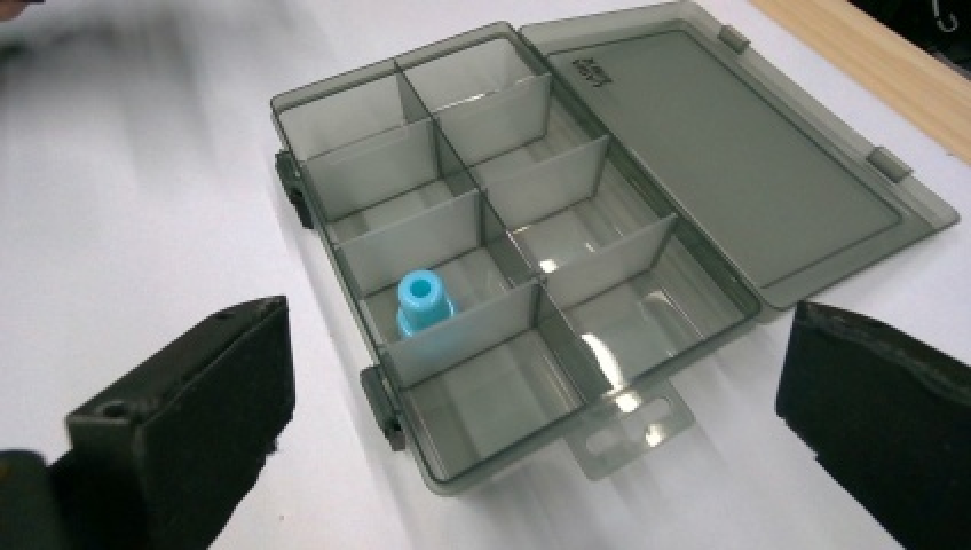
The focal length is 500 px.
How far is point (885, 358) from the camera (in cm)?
6.8
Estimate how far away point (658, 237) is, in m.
0.204
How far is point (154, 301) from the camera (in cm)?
23.1
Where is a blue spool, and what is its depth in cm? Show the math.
Location: (427, 305)
Endpoints: (399, 309), (443, 289)
Apparent size = sqrt((443 - 399)^2 + (309 - 289)^2) = 48 px
Real size ≈ 1.8 cm
Depth = focal length * real size / apparent size = 500 * 1.8 / 48 = 18.8 cm
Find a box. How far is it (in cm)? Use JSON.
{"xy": [587, 163], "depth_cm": 22.7}
